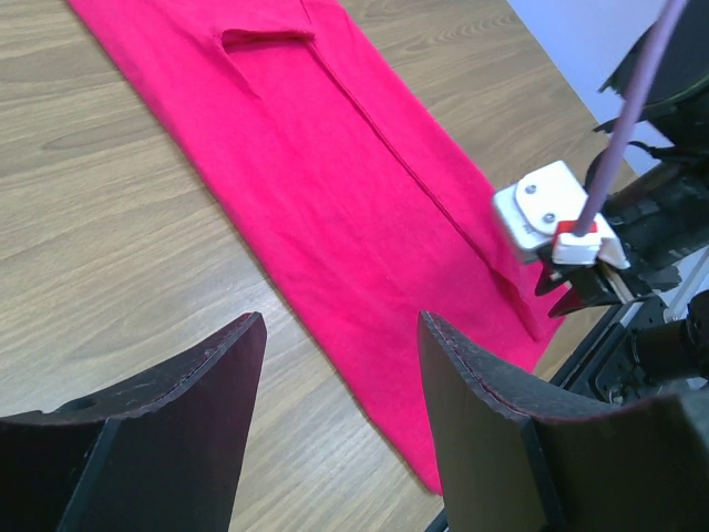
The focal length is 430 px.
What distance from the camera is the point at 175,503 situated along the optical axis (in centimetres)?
7.7

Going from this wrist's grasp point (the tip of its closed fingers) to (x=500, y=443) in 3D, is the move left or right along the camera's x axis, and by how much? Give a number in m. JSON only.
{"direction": "right", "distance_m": 0.027}

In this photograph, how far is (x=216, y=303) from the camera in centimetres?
32.5

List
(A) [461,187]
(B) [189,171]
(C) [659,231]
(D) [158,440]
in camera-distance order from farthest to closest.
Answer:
(A) [461,187] → (B) [189,171] → (C) [659,231] → (D) [158,440]

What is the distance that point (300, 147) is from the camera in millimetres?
407

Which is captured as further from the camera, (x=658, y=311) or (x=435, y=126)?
(x=658, y=311)

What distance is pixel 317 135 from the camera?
42.0cm

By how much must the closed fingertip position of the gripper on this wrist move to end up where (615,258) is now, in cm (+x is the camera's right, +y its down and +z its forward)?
(15.5, -2.4, 9.9)

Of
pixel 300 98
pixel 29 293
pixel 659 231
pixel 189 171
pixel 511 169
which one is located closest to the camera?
pixel 659 231

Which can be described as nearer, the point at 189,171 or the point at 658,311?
the point at 189,171

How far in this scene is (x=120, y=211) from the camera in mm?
318

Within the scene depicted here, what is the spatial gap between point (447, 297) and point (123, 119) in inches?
12.55

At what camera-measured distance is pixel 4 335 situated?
0.864ft

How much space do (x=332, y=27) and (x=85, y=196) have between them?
1.053 feet

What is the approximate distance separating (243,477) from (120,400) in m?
0.248

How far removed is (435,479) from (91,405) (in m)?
0.325

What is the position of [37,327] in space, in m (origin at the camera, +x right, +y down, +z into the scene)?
(-0.203, 0.035, 0.272)

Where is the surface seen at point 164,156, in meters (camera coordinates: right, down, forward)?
(-0.156, -0.093, 0.347)

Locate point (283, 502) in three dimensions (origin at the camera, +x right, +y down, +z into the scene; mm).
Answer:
(-51, 158, 295)

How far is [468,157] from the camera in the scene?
49.1cm

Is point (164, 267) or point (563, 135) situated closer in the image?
point (164, 267)

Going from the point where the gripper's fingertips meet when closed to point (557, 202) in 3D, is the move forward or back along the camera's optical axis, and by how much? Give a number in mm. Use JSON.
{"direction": "forward", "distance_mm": 79}

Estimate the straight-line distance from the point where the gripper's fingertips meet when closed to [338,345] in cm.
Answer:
20.6

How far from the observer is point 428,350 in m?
0.127

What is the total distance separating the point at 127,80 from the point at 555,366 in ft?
1.576

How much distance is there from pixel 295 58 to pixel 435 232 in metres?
0.228

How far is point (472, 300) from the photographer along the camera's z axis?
16.89 inches
